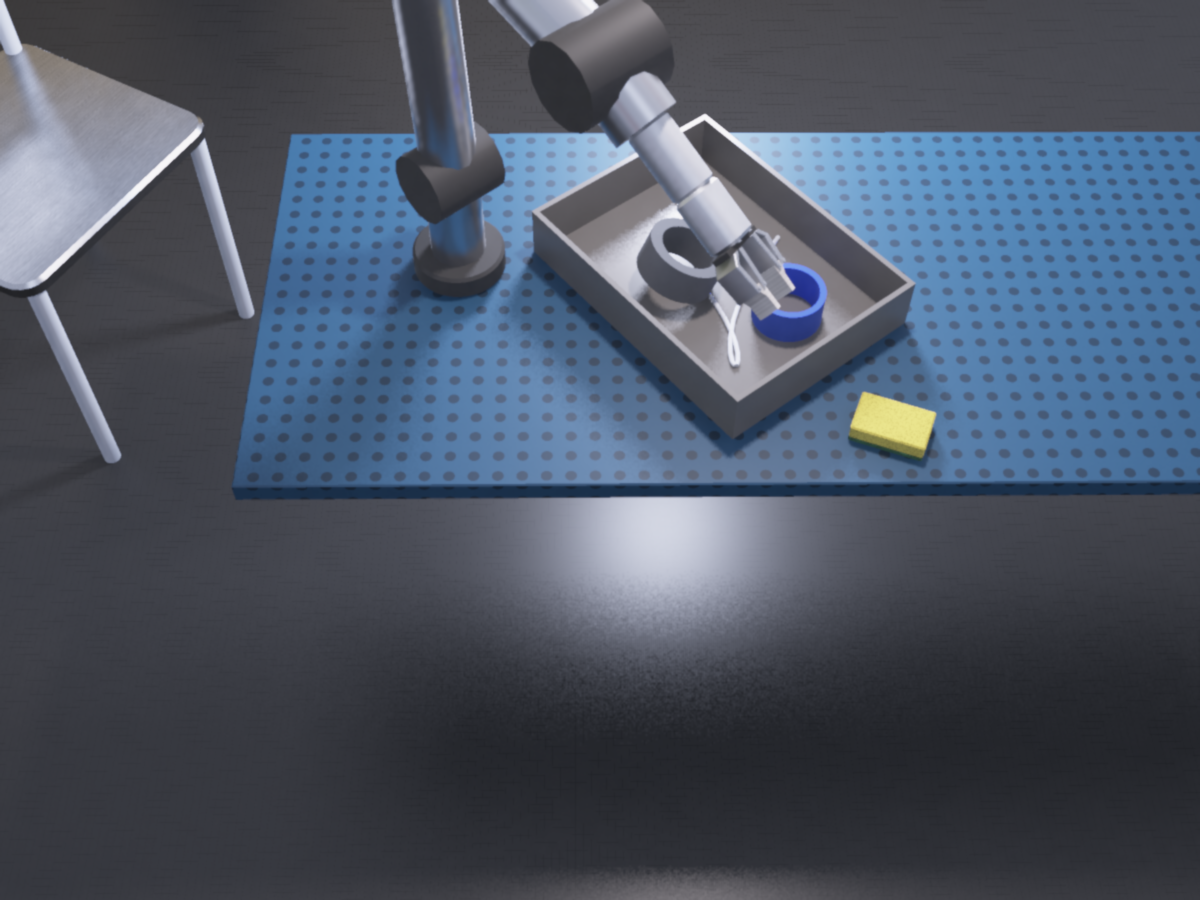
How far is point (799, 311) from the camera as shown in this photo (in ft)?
6.107

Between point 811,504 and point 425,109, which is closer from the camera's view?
point 425,109

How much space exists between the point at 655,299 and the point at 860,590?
73.1 cm

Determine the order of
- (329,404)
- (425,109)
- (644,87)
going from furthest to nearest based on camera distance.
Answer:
(329,404)
(425,109)
(644,87)

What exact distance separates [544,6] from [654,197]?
2.203 ft

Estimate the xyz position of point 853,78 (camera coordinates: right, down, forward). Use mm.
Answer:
(547, -801, 3089)

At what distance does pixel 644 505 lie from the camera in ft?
8.014

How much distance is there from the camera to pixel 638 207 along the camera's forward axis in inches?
77.56

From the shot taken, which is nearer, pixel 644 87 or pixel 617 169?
pixel 644 87

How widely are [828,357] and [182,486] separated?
4.027ft

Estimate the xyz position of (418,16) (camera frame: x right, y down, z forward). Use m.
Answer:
(-0.197, -0.471, 1.556)

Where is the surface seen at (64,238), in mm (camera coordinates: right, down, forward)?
(-811, -320, 2168)

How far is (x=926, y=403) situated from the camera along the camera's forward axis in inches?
70.01

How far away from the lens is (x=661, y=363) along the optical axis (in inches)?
70.56

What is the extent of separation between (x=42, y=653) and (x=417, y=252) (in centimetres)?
95.5

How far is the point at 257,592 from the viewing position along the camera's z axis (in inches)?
92.09

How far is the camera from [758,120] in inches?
118.47

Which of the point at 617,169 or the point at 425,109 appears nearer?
the point at 425,109

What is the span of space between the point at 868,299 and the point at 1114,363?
0.319 metres

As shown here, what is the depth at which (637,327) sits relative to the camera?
5.885 feet

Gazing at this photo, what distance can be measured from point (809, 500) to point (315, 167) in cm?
100.0

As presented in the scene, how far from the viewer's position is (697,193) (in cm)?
132.6

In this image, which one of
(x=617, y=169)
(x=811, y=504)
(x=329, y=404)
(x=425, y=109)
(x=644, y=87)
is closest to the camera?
(x=644, y=87)
